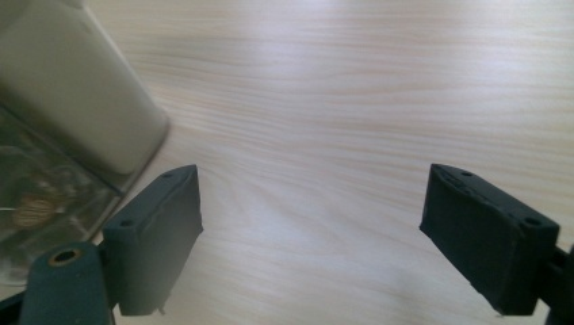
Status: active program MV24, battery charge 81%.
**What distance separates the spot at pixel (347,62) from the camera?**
0.231 metres

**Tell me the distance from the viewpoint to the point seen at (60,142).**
0.152 metres

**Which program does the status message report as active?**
The active program is reported as MV24.

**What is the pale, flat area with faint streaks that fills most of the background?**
A wood-grain surface

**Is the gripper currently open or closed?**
The gripper is open.

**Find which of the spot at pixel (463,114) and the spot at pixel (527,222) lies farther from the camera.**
The spot at pixel (463,114)

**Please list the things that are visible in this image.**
A pale wood-grain surface, a smooth beige object, a clear container holding something brownish, and two dark gripper fingers are visible.

